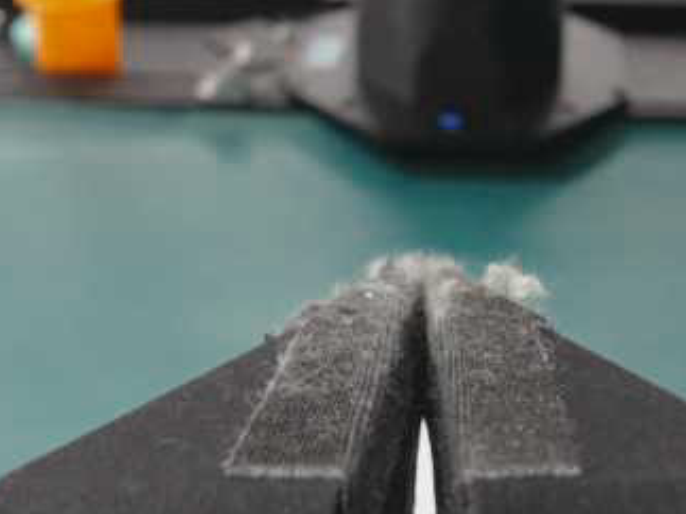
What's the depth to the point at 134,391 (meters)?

Somewhere near 0.610 meters.

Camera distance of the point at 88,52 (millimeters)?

879 millimeters from the camera.

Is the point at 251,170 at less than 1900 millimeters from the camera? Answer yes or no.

Yes

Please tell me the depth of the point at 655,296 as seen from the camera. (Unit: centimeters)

I'd estimate 66.9 centimeters.

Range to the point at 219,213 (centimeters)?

It's roughly 74.0 centimeters from the lens.

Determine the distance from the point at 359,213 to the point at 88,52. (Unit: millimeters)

243 millimeters or so.

